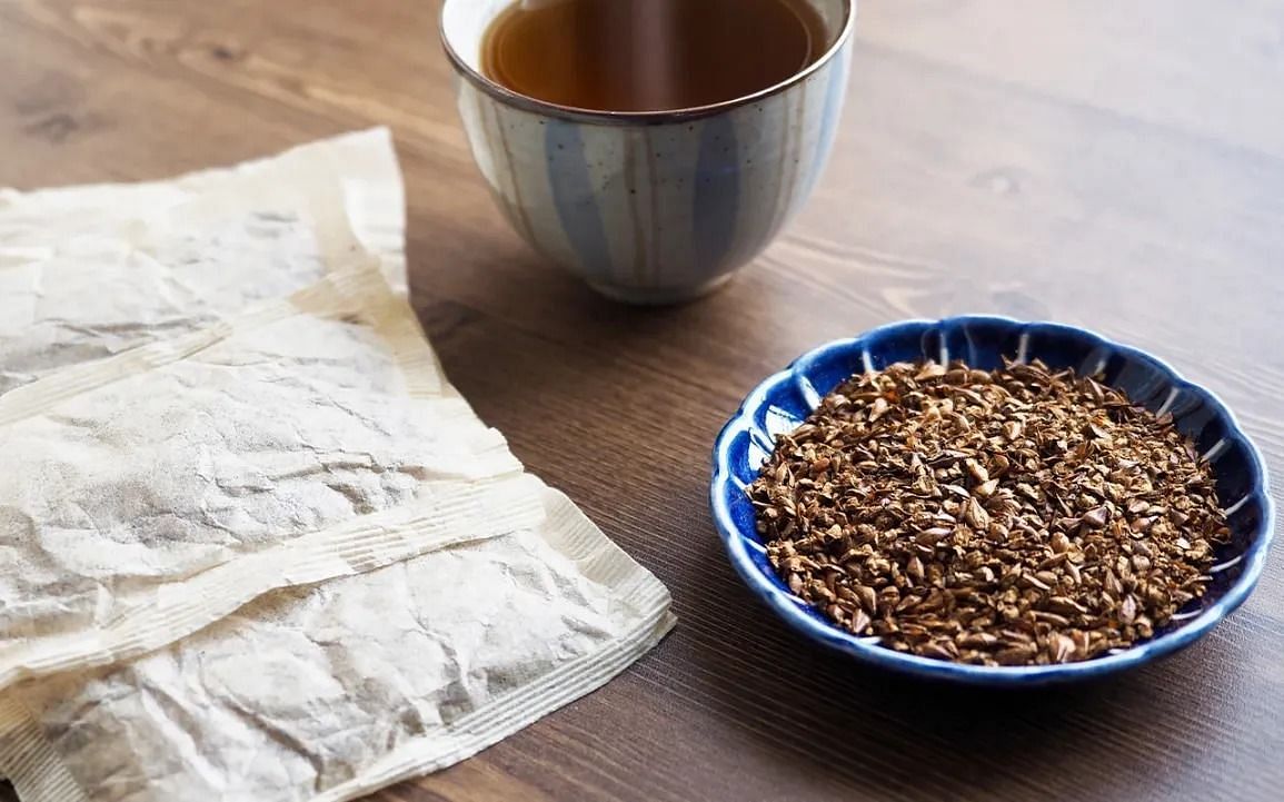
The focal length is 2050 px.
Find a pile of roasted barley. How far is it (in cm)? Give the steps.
Pixel: (987, 512)
Opposite edges: (748, 493), (1226, 531)
Size in pixels = sqrt((1226 - 748)**2 + (531 - 493)**2) = 480 px
Physical size ~ 8.6 cm
Distance from the camera = focal length * physical size / size in pixels = 2050 * 8.6 / 480 = 36.7 cm
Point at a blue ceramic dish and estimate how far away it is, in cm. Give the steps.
Pixel: (985, 352)
Opposite edges: (715, 452), (1270, 502)
Size in pixels = sqrt((1270 - 715)**2 + (502 - 452)**2) = 557 px
Physical size ~ 10.5 cm
Distance from the camera = focal length * physical size / size in pixels = 2050 * 10.5 / 557 = 38.6 cm
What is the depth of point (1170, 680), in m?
0.358
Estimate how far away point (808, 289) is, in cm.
44.9
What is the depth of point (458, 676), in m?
0.359
